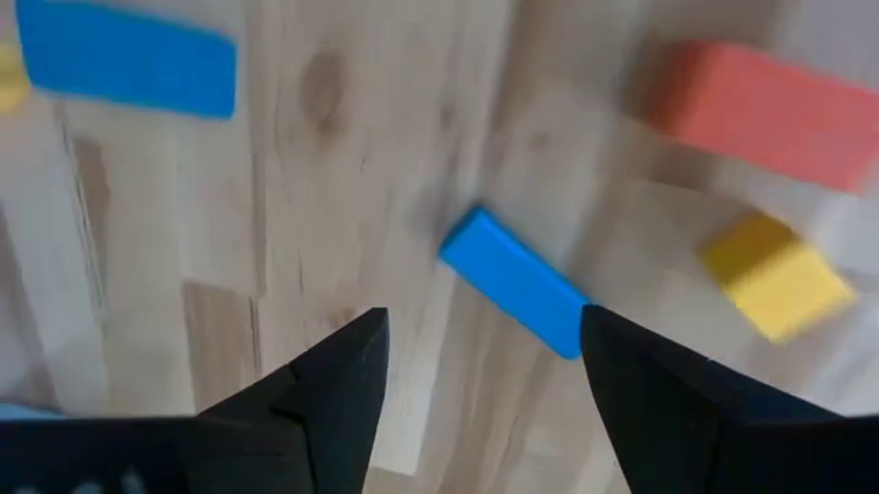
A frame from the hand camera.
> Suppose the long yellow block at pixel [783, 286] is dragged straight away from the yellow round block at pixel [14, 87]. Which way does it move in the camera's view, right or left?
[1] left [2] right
2
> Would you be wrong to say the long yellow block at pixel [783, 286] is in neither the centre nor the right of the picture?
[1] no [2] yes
2
